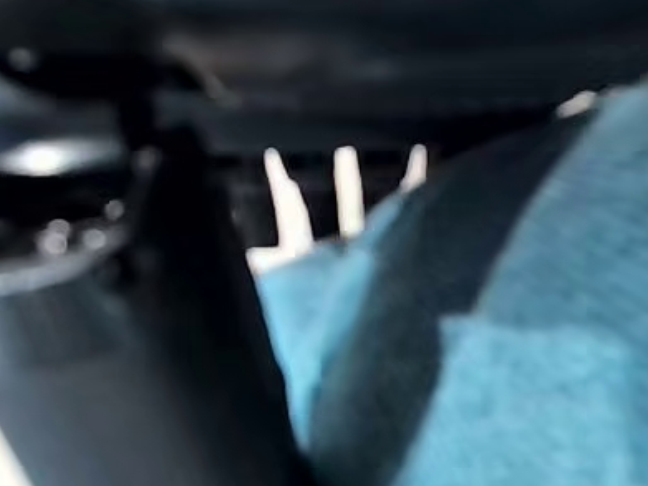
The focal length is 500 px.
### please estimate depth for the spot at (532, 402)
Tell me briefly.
Looks like 7.3 centimeters.

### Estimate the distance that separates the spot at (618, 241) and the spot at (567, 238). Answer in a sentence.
It comes to 0.7 centimeters.

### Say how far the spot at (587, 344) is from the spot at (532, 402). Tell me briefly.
Estimated: 1.3 centimeters.

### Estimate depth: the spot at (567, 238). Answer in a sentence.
That's 6.7 centimeters.

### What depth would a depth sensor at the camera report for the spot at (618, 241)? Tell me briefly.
Maybe 6.5 centimeters.

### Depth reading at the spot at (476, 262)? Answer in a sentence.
I'd estimate 7.3 centimeters.

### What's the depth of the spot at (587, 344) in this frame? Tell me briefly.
Roughly 6.8 centimeters.

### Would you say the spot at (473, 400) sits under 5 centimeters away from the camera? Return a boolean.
false

